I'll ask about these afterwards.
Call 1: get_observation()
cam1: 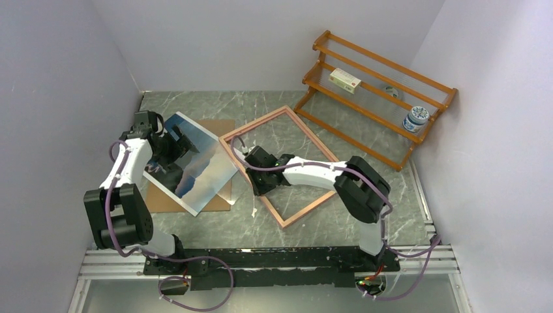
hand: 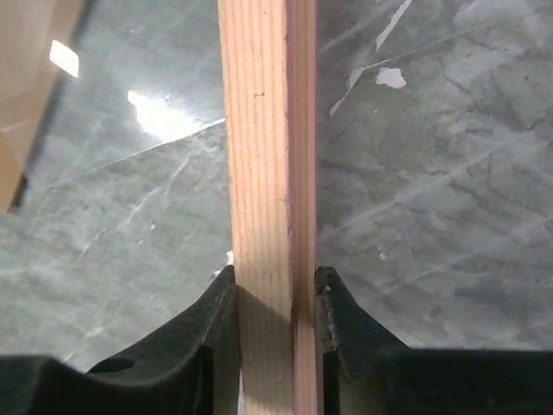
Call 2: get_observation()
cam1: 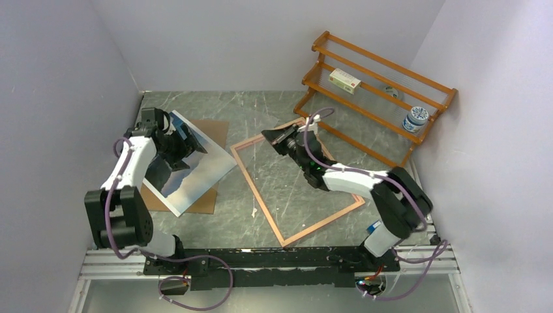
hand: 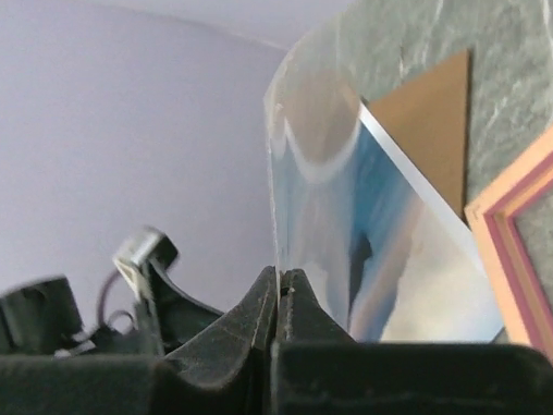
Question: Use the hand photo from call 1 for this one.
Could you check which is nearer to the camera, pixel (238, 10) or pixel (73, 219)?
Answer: pixel (238, 10)

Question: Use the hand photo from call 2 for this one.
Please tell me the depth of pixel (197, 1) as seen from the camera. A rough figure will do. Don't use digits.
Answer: six hundred ninety-two millimetres

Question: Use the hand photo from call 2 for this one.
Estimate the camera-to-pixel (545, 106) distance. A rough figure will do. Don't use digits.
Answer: three hundred two millimetres

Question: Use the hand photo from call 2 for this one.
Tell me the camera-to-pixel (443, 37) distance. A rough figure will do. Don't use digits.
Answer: four hundred twenty-three millimetres

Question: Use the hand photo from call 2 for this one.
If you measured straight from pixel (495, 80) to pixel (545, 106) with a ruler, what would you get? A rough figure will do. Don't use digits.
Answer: fifty-seven millimetres

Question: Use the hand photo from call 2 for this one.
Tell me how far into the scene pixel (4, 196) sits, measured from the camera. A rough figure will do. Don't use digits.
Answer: six hundred thirty-nine millimetres

